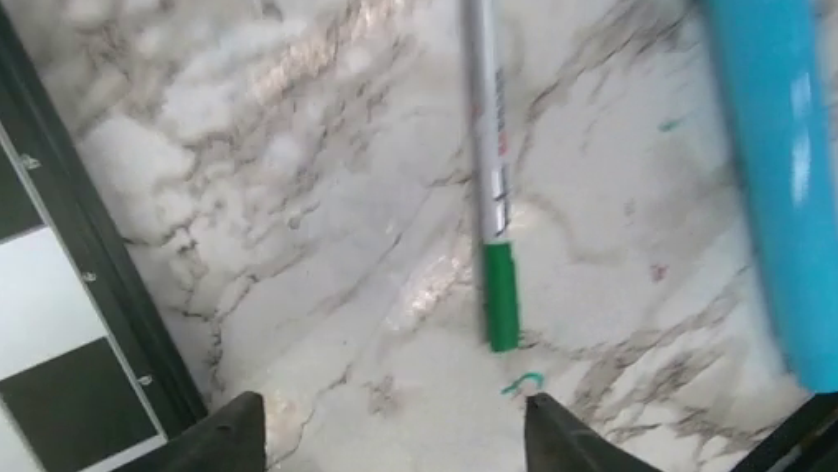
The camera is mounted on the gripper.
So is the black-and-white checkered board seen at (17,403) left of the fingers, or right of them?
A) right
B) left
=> B
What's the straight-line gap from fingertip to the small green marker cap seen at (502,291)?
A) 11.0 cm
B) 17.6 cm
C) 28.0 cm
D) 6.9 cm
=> A
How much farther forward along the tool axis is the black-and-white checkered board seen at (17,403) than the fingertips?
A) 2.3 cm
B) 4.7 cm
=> A
